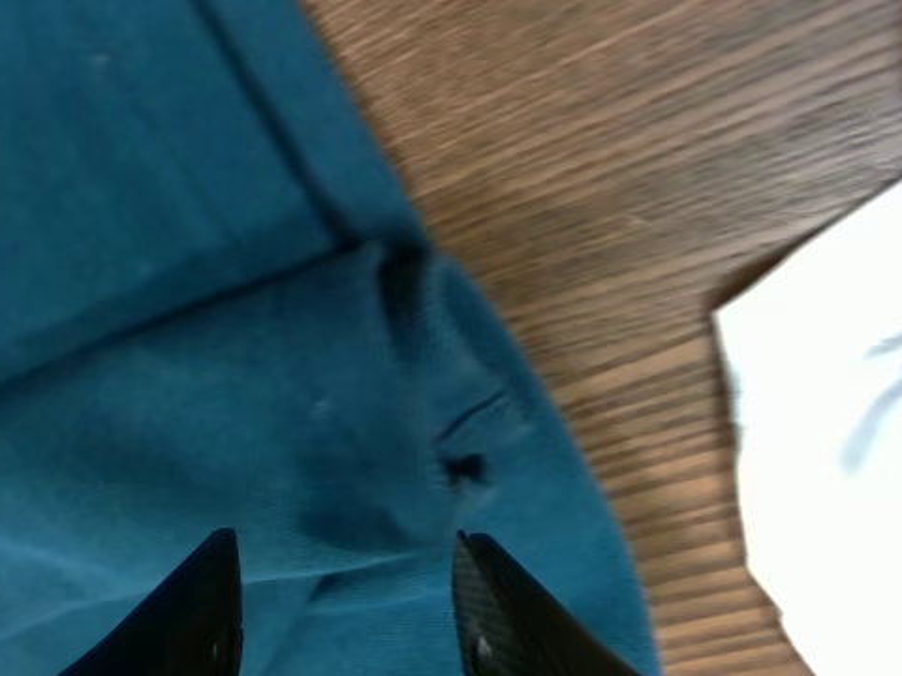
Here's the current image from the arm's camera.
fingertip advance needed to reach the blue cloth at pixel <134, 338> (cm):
4.4
